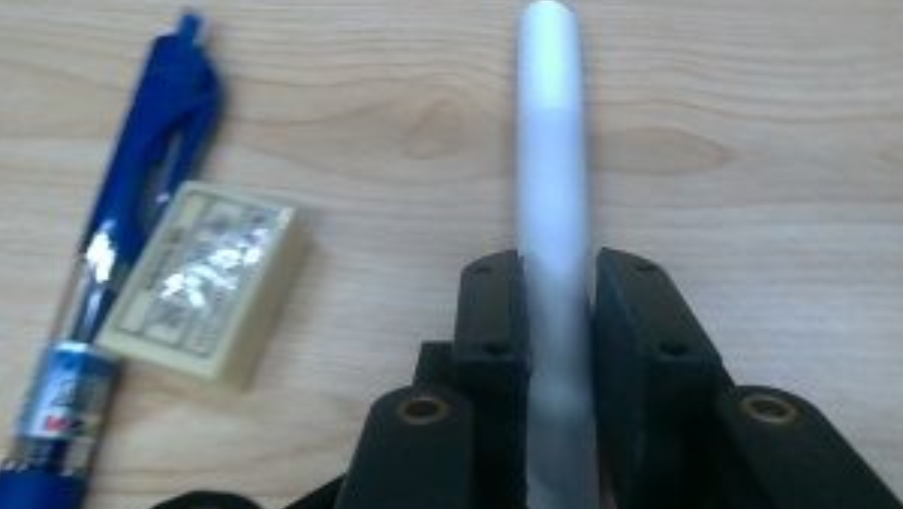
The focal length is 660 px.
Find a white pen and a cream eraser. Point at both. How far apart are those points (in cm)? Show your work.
White pen: pixel (552, 146), depth ≈ 10.9 cm
Cream eraser: pixel (206, 281), depth ≈ 10.7 cm
Offset in the image plane ≈ 6.1 cm
Depth offset = 10.9 − 10.7 = 0.2 cm
Straight-line distance = √(offset in the image plane² + depth offset²) = √(6.1² + 0.2²) = 6.1 cm
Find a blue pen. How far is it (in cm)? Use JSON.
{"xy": [67, 396], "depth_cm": 10.3}
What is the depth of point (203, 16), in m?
0.146
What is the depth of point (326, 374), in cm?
11.2
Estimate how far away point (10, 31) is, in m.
0.148
